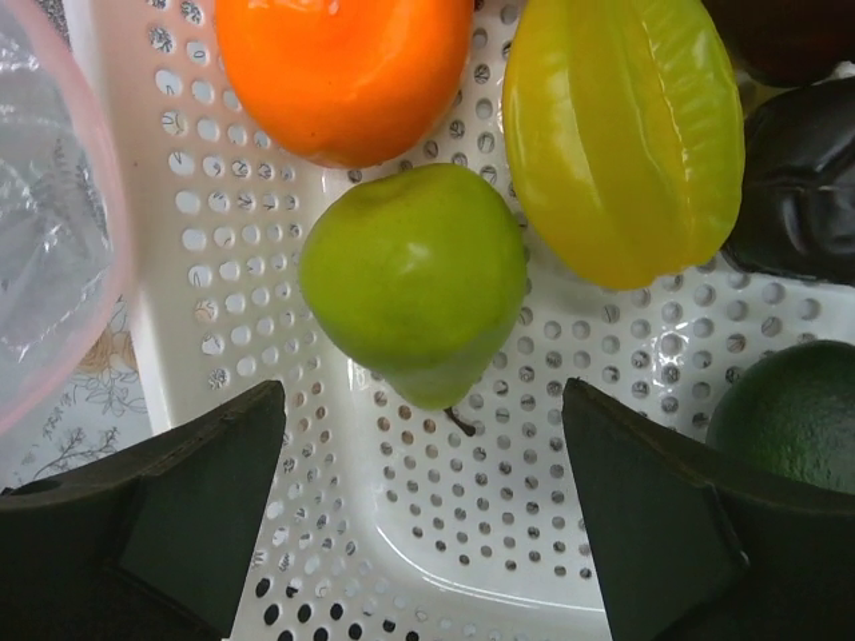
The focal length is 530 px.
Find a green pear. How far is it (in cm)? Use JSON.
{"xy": [414, 259], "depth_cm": 14.2}
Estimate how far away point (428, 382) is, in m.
0.170
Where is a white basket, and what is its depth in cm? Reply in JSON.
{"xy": [410, 530], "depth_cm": 24.3}
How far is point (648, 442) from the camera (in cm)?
9.6
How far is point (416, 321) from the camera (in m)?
0.143
